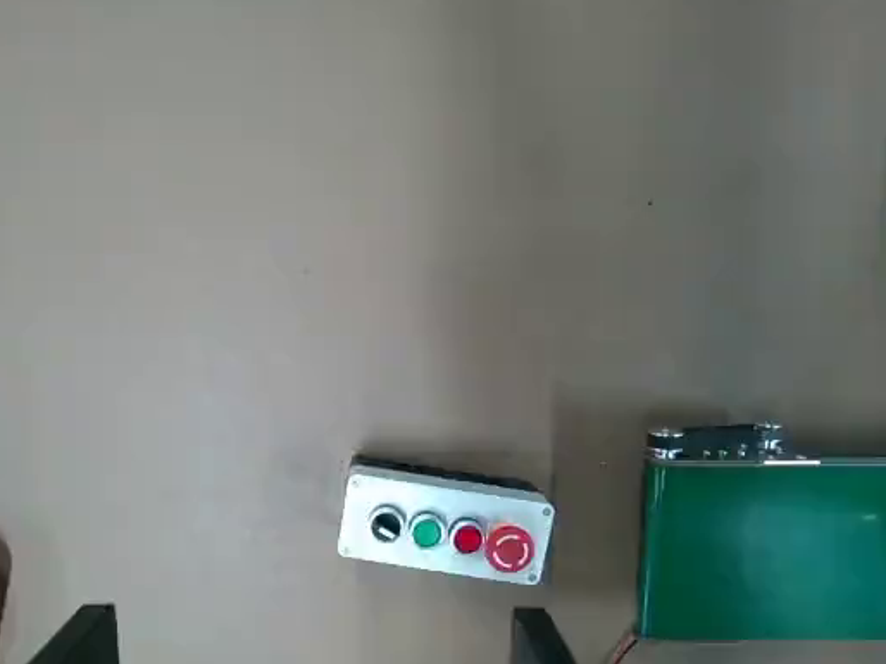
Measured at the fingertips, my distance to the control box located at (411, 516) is 39.5 cm.
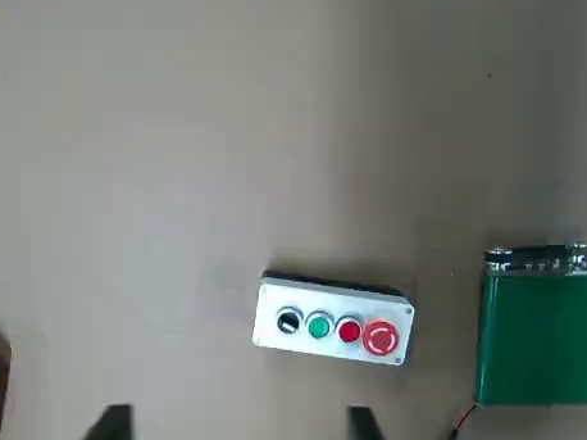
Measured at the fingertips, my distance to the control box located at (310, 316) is 38.4 cm.
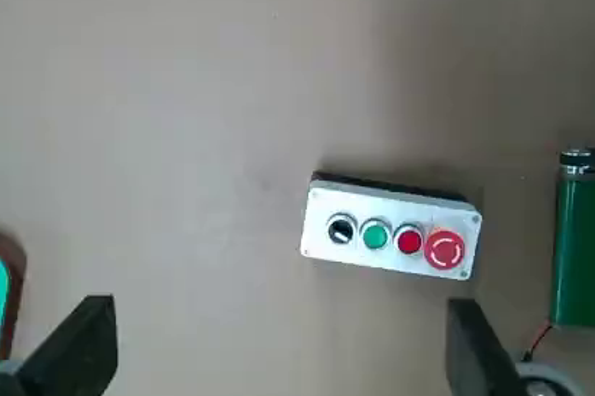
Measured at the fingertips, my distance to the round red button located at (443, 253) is 40.0 cm.
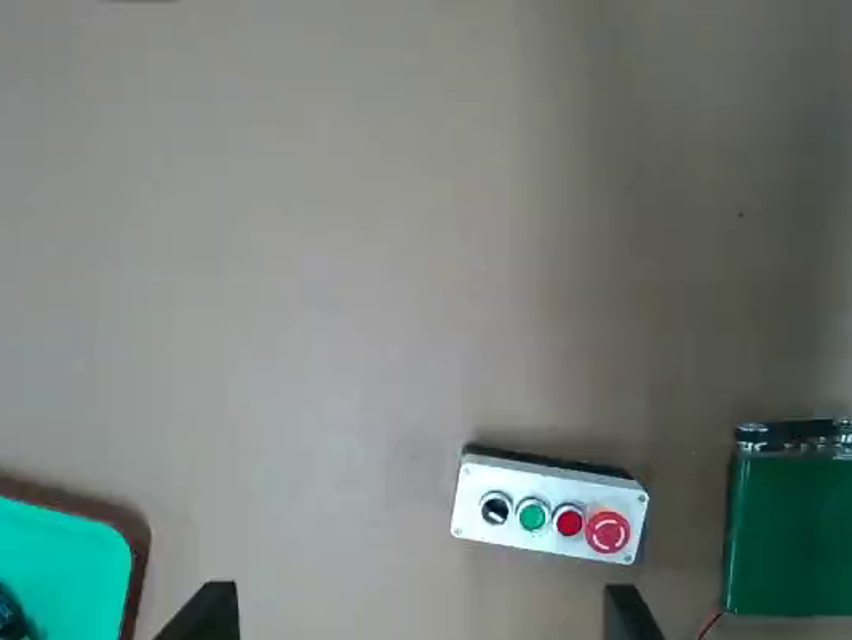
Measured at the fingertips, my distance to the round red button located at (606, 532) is 41.1 cm.
